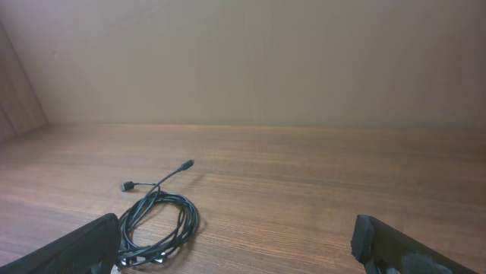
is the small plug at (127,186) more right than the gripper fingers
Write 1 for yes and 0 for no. 0
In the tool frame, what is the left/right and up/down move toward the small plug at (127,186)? 21.3 cm left; 20.2 cm down
